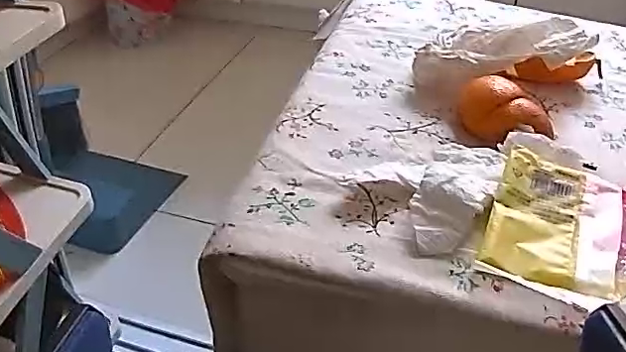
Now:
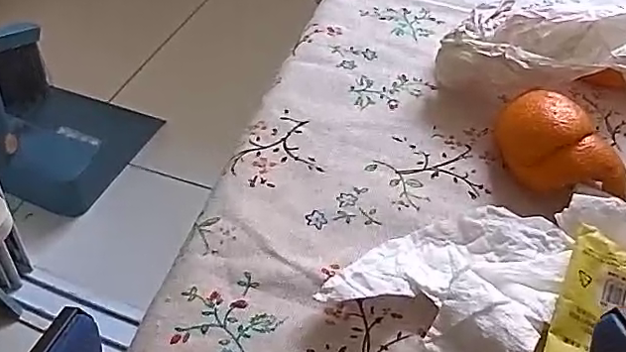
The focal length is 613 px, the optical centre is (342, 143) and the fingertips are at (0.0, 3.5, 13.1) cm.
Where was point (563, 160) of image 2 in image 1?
[501, 113]
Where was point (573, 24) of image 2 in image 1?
[507, 31]
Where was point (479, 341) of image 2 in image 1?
[445, 197]
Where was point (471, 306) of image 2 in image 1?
[439, 179]
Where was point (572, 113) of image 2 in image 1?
[507, 85]
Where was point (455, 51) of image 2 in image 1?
[425, 58]
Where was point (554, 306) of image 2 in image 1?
[496, 187]
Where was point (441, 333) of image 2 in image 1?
[421, 196]
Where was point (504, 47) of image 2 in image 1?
[459, 52]
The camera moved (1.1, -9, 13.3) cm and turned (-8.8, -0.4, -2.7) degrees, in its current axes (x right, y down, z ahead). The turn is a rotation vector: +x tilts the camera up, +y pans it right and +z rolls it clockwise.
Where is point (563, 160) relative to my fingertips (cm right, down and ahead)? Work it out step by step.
Match in image 1: (501, 113)
Lens distortion: small
With the camera's turn undone = (501, 113) rotated by (8.8, 0.4, 2.7) degrees = (512, 25)
Parallax in y = 25 - 160 = -135 px
Pixels from centre = 25 - 143 = -118 px
Depth = (focal length * move down - pixels from centre * move ahead) / parallax = (613 * (-9) - (-118) * 13.3) / (-135) = (-5517 - (-1569.4)) / (-135) = -3947.6 / (-135) = 29.2 cm
Right of the camera ≈ 11.1 cm
Down from the camera ≈ 0.8 cm
Offset = (right, down, depth) - fingertips = (11.1, 0.8, 29.2) - (0.0, 3.5, 13.1) = (11.1, -2.7, 16.1) cm
Between the fingers? no
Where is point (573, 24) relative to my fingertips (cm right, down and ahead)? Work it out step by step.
Match in image 1: (507, 31)
Lens distortion: large, but it mostly cancels out here
With the camera's turn undone = (507, 31) rotated by (8.8, 0.4, 2.7) degrees = (526, -62)
Parallax in y = -62 - 24 = -86 px
Pixels from centre = -62 - 143 = -205 px
Depth = (focal length * move down - pixels from centre * move ahead) / parallax = (613 * (-9) - (-205) * 13.3) / (-86) = (-5517 - (-2726.5)) / (-86) = -2790.5 / (-86) = 32.4 cm
Right of the camera ≈ 13.1 cm
Down from the camera ≈ -6.7 cm
Offset = (right, down, depth) - fingertips = (13.1, -6.7, 32.4) - (0.0, 3.5, 13.1) = (13.1, -10.2, 19.3) cm
Between the fingers? no
